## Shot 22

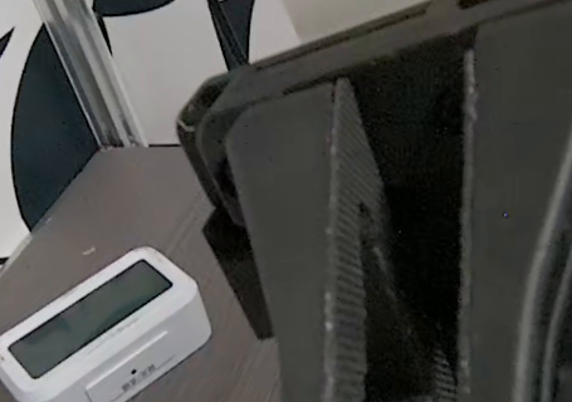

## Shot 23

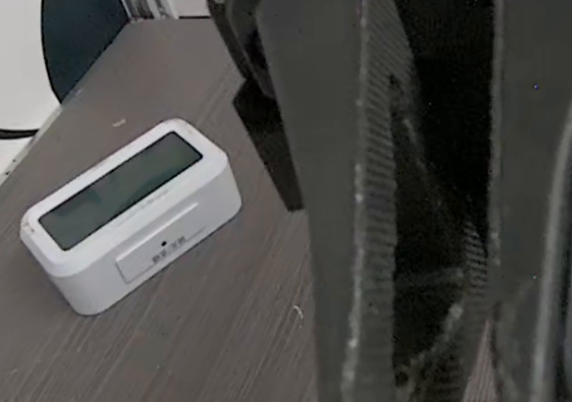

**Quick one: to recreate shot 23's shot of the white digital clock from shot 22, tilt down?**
Yes.

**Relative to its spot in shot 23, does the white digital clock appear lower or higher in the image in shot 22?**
Lower.

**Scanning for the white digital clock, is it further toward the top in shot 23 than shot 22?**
Yes.

